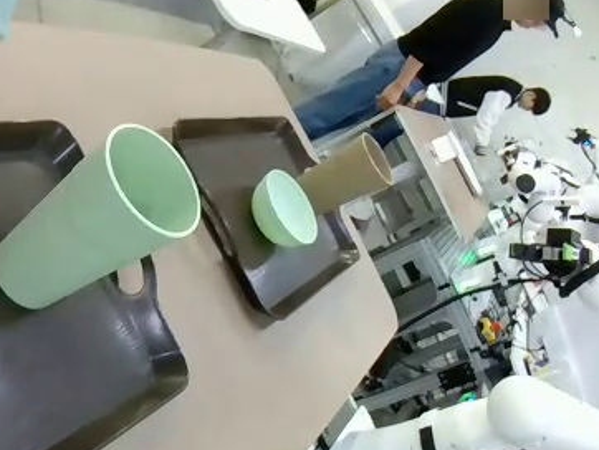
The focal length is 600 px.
Estimate depth: the spot at pixel x=2, y=197.
Answer:
514 mm
What's the distance to the spot at pixel x=136, y=76 from the camera position?
Answer:
868 mm
Which is nearer to the camera, would you say: the spot at pixel x=253, y=191 or the spot at pixel x=58, y=437?
Answer:
The spot at pixel x=58, y=437
nearer the camera? the spot at pixel x=568, y=53 or the spot at pixel x=75, y=62
Answer:
The spot at pixel x=75, y=62
distance from the spot at pixel x=75, y=62 to the spot at pixel x=58, y=437?
Answer:
498 mm
Is the spot at pixel x=90, y=349 more distant from the camera than 1000 mm?
Answer:
No
